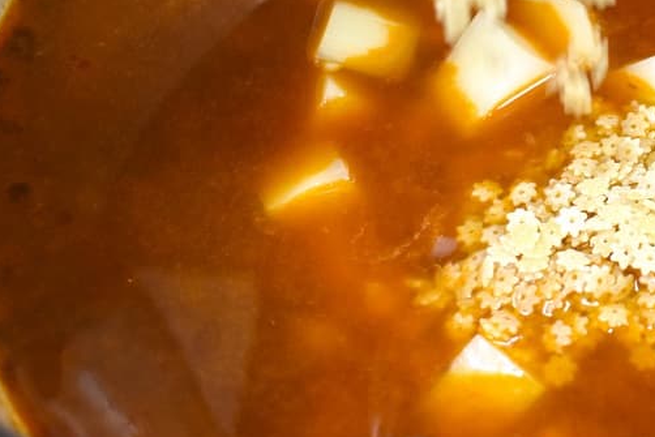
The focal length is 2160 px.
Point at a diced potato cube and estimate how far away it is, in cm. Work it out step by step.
Location: (488, 72)
Opposite edges: (449, 110), (522, 39)
Apparent span = √((522 - 449)² + (110 - 39)²) = 102 px
Real span ≈ 1.9 cm
Depth = focal length · real span / apparent span = 2160 · 1.9 / 102 = 40.2 cm
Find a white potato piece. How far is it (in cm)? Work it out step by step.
Location: (479, 390)
Opposite edges: (424, 414), (526, 372)
Apparent span = √((526 - 424)² + (414 - 372)²) = 110 px
Real span ≈ 1.9 cm
Depth = focal length · real span / apparent span = 2160 · 1.9 / 110 = 37.3 cm
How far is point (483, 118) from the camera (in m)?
0.407
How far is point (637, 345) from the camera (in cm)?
37.3
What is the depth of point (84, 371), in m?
0.374
